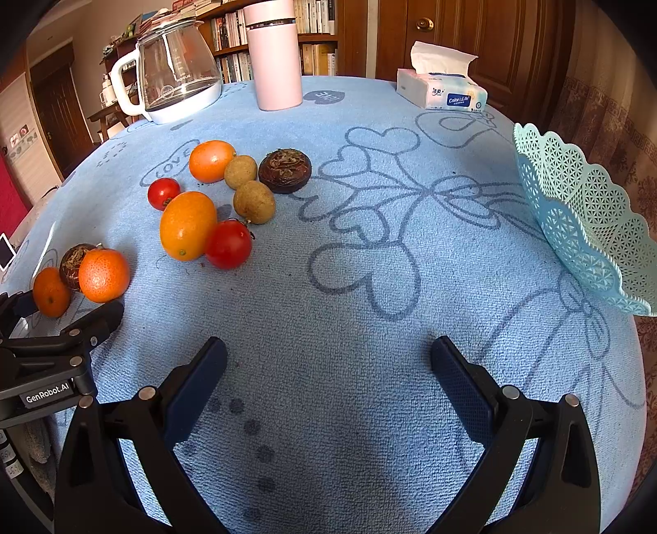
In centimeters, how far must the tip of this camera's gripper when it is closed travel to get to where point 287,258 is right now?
5.0

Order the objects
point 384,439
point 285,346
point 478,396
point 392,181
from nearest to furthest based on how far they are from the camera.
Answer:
point 478,396 → point 384,439 → point 285,346 → point 392,181

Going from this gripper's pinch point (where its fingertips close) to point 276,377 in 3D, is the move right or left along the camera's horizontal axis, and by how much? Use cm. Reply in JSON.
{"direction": "left", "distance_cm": 2.3}

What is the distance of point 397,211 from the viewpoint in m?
0.16

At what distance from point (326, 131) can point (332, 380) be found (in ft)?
0.76

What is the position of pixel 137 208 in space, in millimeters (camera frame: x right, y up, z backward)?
(-172, 55, -179)

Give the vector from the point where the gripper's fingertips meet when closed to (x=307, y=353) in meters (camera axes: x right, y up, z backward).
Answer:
(-0.009, -0.002, 0.019)

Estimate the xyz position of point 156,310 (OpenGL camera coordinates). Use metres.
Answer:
(-0.099, -0.024, -0.122)

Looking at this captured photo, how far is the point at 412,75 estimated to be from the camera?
0.28 meters

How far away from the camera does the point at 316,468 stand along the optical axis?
0.257 ft

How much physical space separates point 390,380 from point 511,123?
47.1cm

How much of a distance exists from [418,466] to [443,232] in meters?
0.14

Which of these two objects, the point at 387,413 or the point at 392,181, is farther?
the point at 392,181

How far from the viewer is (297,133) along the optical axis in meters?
0.23

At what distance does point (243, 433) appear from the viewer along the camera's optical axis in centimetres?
8.7

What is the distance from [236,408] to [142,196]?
0.21 metres

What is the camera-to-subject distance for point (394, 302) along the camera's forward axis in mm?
123

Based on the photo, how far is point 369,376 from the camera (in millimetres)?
103

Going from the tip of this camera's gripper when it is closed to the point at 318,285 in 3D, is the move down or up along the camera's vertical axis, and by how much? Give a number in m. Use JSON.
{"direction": "up", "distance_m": 0.028}

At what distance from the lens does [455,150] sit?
0.21 metres

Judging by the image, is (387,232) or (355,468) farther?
(387,232)

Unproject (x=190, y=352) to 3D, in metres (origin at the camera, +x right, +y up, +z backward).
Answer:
(-0.068, -0.042, -0.109)

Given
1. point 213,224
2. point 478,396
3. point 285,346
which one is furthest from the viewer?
point 213,224

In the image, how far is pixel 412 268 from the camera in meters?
0.14

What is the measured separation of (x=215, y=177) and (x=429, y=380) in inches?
8.00

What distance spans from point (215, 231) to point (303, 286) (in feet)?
0.19
